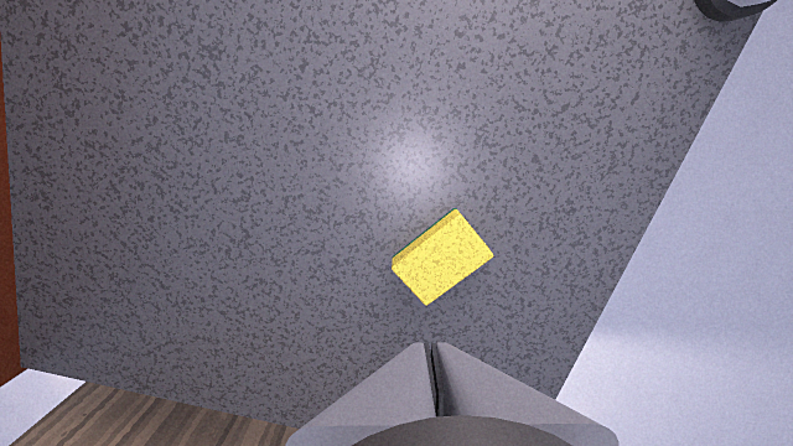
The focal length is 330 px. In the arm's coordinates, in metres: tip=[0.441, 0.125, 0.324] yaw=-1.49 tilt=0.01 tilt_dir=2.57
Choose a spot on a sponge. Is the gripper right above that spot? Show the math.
Sponge: pixel (440, 257)
Where the gripper would land: (407, 186)
Error right in the picture ≈ 0.039 m
Error up in the picture ≈ -0.079 m
Picture right, in the arm's axes = (cos(yaw), sin(yaw)) = (cos(-1.49), sin(-1.49)) = (0.081, -0.997)
Picture up, in the arm's axes = (-sin(yaw), cos(yaw)) = (0.997, 0.081)
Move = error right × picture right + error up × picture up = 0.039 × (0.081, -0.997) + (-0.079) × (0.997, 0.081) = (-0.076, -0.045) m
Goal = tip + move = (0.441, 0.125) + (-0.076, -0.045) = (0.365, 0.080) m
Distance to move = √((-0.076)² + (-0.045)²) = 0.088 m
Lined up (within 0.02 m)? 0.088 ≥ 0.02, so no
